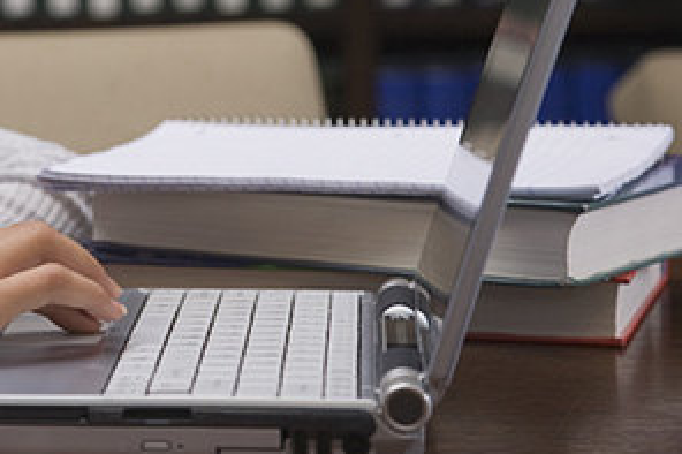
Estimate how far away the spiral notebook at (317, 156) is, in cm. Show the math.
Opposite edges: (54, 164), (648, 172)
Physical span ≈ 37.1 cm
Apparent span = √((648 - 54)² + (172 - 164)²) = 594 px
Focal length ≈ 3390 px
Distance from the camera = focal length · physical span / apparent span = 3390 · 37.1 / 594 = 211.7 cm
